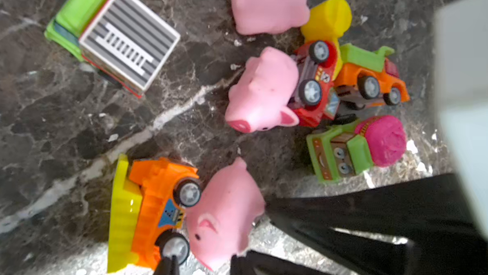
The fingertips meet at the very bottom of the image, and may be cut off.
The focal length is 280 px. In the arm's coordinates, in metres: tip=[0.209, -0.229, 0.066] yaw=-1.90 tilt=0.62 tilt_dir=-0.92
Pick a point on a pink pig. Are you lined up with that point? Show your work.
Pink pig: at (223, 215)
Going straight down, the gripper lands at: (185, 242)
Offset right in the picture ≈ 0.021 m
Offset up in the picture ≈ 0.007 m
Picture right, in the arm's axes = (cos(yaw), sin(yaw)) = (cos(-1.90), sin(-1.90)) = (-0.323, -0.946)
Picture up, in the arm's axes = (-sin(yaw), cos(yaw)) = (0.946, -0.323)
Move = offset right × picture right + offset up × picture up = 0.021 × (-0.323, -0.946) + 0.007 × (0.946, -0.323) = (0.000, -0.022) m
Goal = tip + move = (0.209, -0.229) + (0.000, -0.022) = (0.209, -0.251) m
Length of the move = √(0.000² + (-0.022)²) = 0.022 m
Lined up (within 0.02 m)? 0.022 ≥ 0.02, so no
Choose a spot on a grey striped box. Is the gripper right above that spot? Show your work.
Grey striped box: at (117, 36)
Going straight down, the gripper lands at: (185, 242)
Offset right in the picture ≈ -0.028 m
Offset up in the picture ≈ 0.078 m
Picture right, in the arm's axes = (cos(yaw), sin(yaw)) = (cos(-1.90), sin(-1.90)) = (-0.323, -0.946)
Picture up, in the arm's axes = (-sin(yaw), cos(yaw)) = (0.946, -0.323)
Move = offset right × picture right + offset up × picture up = -0.028 × (-0.323, -0.946) + 0.078 × (0.946, -0.323) = (0.083, 0.001) m
Goal = tip + move = (0.209, -0.229) + (0.083, 0.001) = (0.292, -0.228) m
Length of the move = √(0.083² + 0.001²) = 0.083 m
Lined up (within 0.02 m)? 0.083 ≥ 0.02, so no
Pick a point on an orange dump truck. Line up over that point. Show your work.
Orange dump truck: at (146, 210)
Going straight down, the gripper lands at: (185, 242)
Offset right in the picture ≈ -0.015 m
Offset up in the picture ≈ 0.014 m
Picture right, in the arm's axes = (cos(yaw), sin(yaw)) = (cos(-1.90), sin(-1.90)) = (-0.323, -0.946)
Picture up, in the arm's axes = (-sin(yaw), cos(yaw)) = (0.946, -0.323)
Move = offset right × picture right + offset up × picture up = -0.015 × (-0.323, -0.946) + 0.014 × (0.946, -0.323) = (0.018, 0.010) m
Goal = tip + move = (0.209, -0.229) + (0.018, 0.010) = (0.227, -0.219) m
Length of the move = √(0.018² + 0.010²) = 0.021 m
Lined up before moving (within 0.02 m)? 0.021 ≥ 0.02, so no
